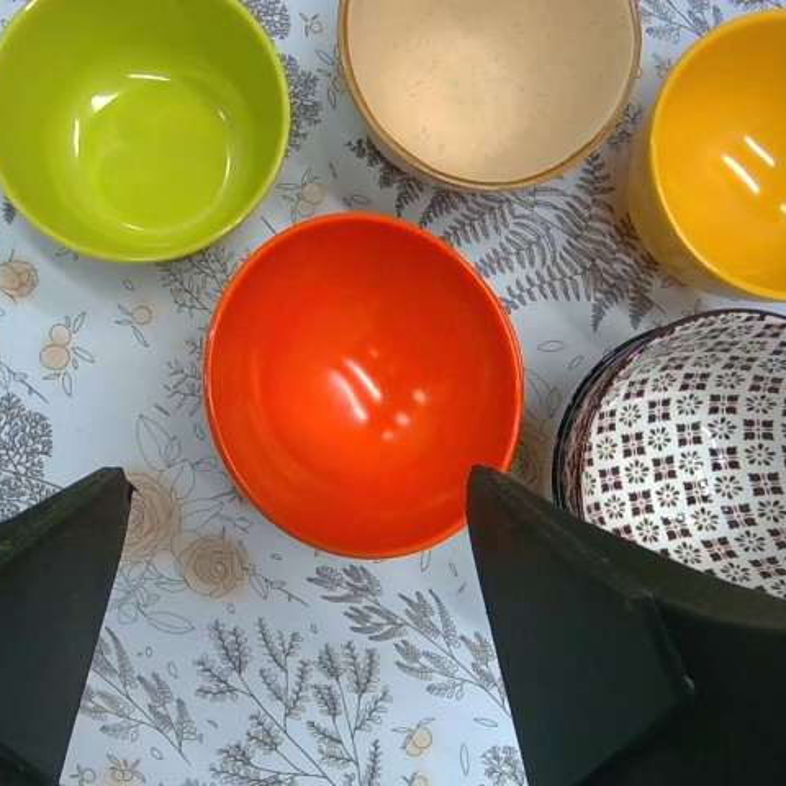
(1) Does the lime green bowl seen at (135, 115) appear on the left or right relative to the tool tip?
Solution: Left.
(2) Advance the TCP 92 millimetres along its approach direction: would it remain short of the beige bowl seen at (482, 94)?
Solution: Yes.
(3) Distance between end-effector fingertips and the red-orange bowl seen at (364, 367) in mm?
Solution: 105 millimetres.
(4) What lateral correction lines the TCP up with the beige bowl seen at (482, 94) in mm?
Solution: 80 millimetres right.
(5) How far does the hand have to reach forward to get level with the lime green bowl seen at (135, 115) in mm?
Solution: 190 millimetres.
